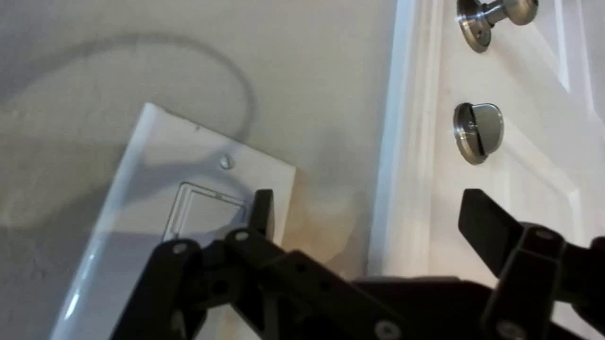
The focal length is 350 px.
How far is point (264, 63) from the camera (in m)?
0.19
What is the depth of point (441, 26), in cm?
30.6
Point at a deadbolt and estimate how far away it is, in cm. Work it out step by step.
Position in the image: (478, 118)
Edge pixels: (478, 104), (478, 163)
Apparent size = 163 - 104 = 59 px
True size ≈ 5.6 cm
Distance = focal length · true size / apparent size = 350 · 5.6 / 59 = 33.2 cm
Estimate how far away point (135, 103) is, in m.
0.14
